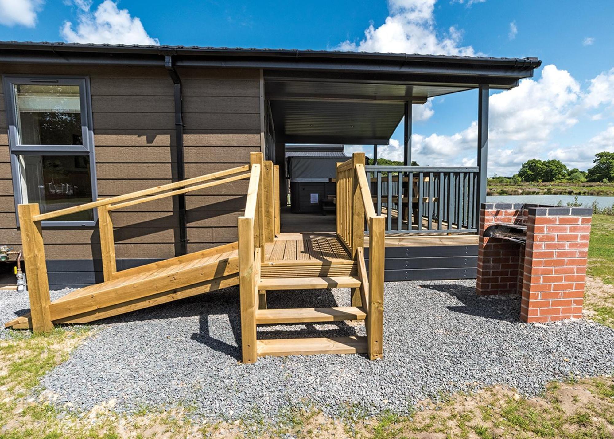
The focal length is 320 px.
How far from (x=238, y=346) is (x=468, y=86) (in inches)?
175

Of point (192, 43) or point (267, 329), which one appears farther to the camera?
point (192, 43)

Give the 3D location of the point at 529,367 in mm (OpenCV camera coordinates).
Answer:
(1525, 1018, 2174)

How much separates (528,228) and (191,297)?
368 centimetres

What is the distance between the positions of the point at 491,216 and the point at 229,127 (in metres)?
3.29

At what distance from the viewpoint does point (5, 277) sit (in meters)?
4.49

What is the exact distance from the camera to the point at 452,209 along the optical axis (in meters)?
4.21

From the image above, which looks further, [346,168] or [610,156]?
[610,156]

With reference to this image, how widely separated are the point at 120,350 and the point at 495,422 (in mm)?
2638

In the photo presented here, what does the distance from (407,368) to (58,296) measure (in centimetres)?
395

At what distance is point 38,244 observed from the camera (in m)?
2.80

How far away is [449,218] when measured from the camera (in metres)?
4.23

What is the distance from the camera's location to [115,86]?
3.84 m

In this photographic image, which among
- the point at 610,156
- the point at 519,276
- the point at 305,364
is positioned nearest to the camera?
the point at 305,364

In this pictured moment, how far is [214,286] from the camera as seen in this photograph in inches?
120

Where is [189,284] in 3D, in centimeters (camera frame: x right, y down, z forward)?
(-111, 62, 301)

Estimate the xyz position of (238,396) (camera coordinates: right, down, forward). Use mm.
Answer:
(-419, 1079, 1932)

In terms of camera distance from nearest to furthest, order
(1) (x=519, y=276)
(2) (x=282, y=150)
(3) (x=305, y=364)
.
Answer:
(3) (x=305, y=364) → (1) (x=519, y=276) → (2) (x=282, y=150)

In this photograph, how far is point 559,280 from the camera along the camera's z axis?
2.86 m

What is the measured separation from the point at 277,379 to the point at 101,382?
117 cm

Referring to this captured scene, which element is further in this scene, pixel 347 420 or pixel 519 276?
pixel 519 276

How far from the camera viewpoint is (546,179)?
40469 mm

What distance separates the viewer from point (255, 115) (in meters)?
3.96
